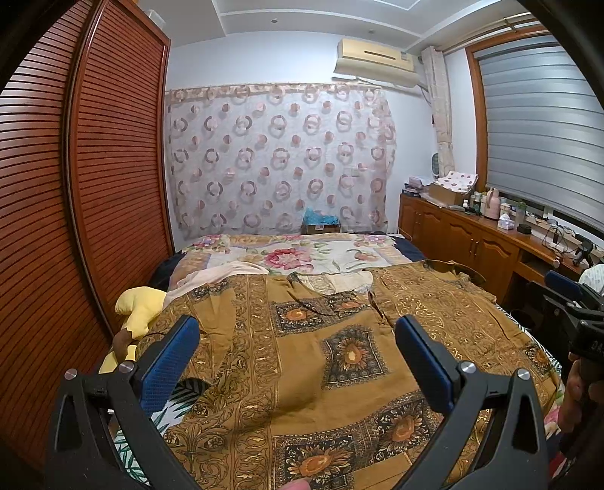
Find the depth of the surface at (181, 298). roughly 0.35 metres
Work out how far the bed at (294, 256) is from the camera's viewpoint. roughly 1.29 metres
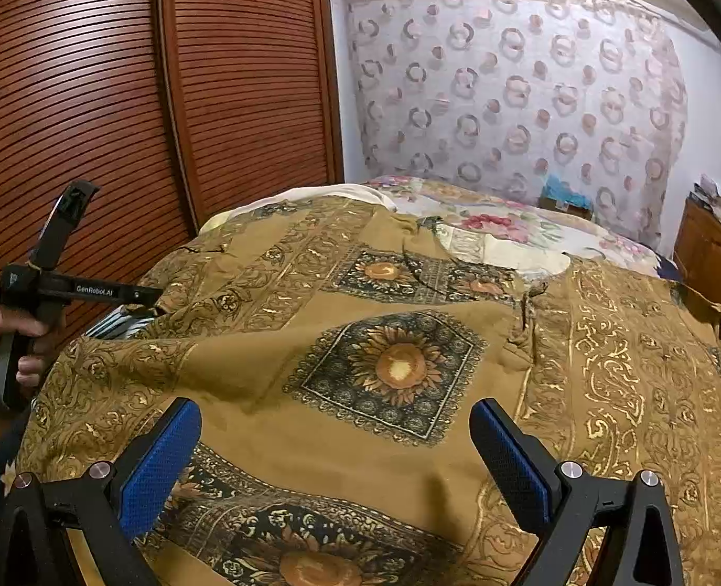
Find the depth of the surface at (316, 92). roughly 1.12 metres
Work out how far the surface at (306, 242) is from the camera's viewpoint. roughly 0.38 metres
